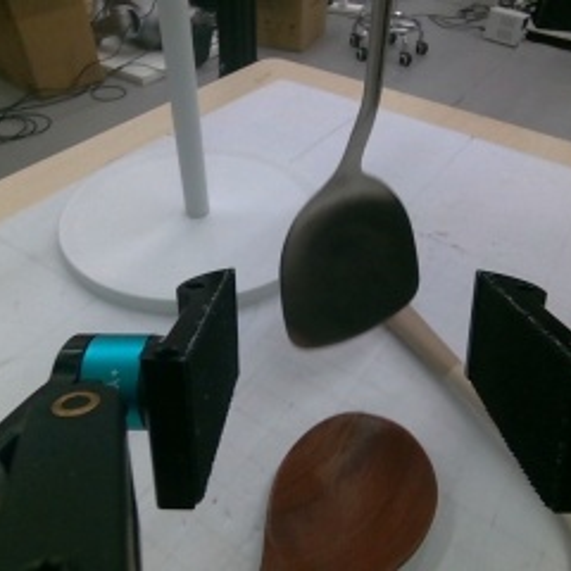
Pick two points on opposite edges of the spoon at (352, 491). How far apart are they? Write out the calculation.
Actual size ≈ 7.9 cm
Edge pixels: (272, 491), (436, 491)
Size in pixels = 436 − 272 = 164 px
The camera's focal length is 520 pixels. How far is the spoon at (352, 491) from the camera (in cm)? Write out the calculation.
Depth = focal length × actual size ÷ size in pixels = 520 × 7.9 ÷ 164 = 25.0 cm
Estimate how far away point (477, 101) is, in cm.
224.3
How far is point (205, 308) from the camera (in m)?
0.091
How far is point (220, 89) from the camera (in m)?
0.649
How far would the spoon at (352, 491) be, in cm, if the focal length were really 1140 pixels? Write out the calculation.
Depth = focal length × actual size ÷ size in pixels = 1140 × 7.9 ÷ 164 = 54.9 cm
